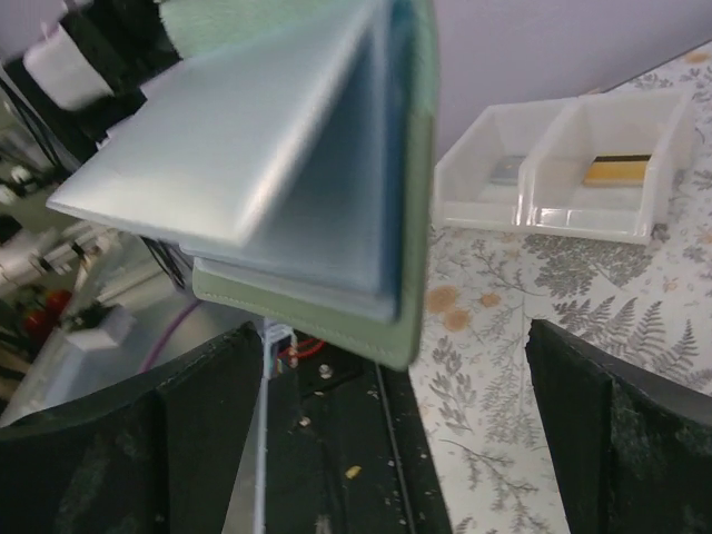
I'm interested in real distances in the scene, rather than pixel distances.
Calculate the distance from point (439, 224) to point (3, 213).
46.0 inches
Guess how far point (274, 87) is from the lens.
4.0 inches
I need to know if point (16, 151) is closer than 10 inches to the camera.
No
